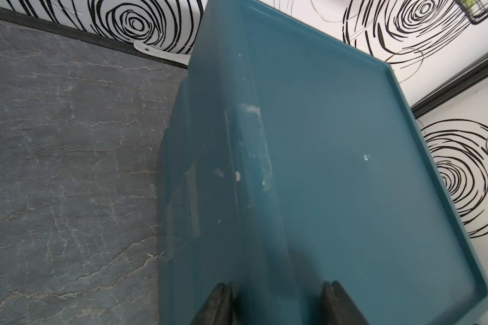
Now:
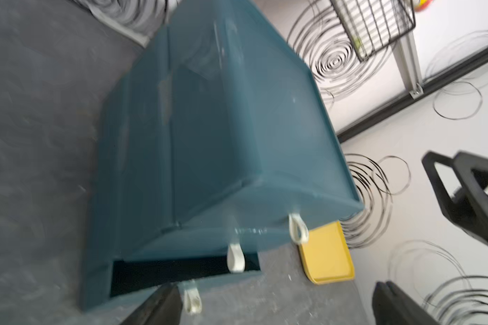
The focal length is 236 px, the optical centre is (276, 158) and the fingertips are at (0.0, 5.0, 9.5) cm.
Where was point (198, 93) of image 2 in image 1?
[217, 225]
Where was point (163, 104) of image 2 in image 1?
[191, 203]
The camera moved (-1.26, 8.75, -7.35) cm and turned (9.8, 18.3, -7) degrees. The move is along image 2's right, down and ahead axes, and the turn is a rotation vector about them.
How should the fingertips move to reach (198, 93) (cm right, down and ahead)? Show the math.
Match in image 1: (217, 225)
Lens distortion: small
Without the rotation = (217, 225) rotated by (-9.8, -18.3, 7) degrees = (105, 272)
Disparity in y = 272 - 93 = 179 px
Pixels from centre = 272 - 158 = 114 px
Depth = (focal length * move down - pixels from centre * move ahead) / disparity = (236 * 8.75 - 114 * (-7.35)) / 179 = (2065 - (-837.9)) / 179 = 2902.9 / 179 = 16.2 cm
Right of the camera ~ -5.3 cm
Down from the camera ~ -4.2 cm
From the fingertips = (right, down, depth) - fingertips = (-5.3, -4.2, 16.2) - (0.0, 5.0, 9.5) = (-5.3, -9.2, 6.7) cm
Between the fingers? no
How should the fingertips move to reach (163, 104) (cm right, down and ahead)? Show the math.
Match in image 1: (191, 203)
Lens distortion: small
Without the rotation = (191, 203) rotated by (-9.8, -18.3, 7) degrees = (73, 242)
Disparity in y = 242 - 104 = 138 px
Pixels from centre = 242 - 158 = 84 px
Depth = (focal length * move down - pixels from centre * move ahead) / disparity = (236 * 8.75 - 84 * (-7.35)) / 138 = (2065 - (-617.4)) / 138 = 2682.4 / 138 = 19.4 cm
Right of the camera ~ -9.2 cm
Down from the camera ~ -4.2 cm
From the fingertips = (right, down, depth) - fingertips = (-9.2, -4.2, 19.4) - (0.0, 5.0, 9.5) = (-9.2, -9.2, 9.9) cm
Between the fingers? no
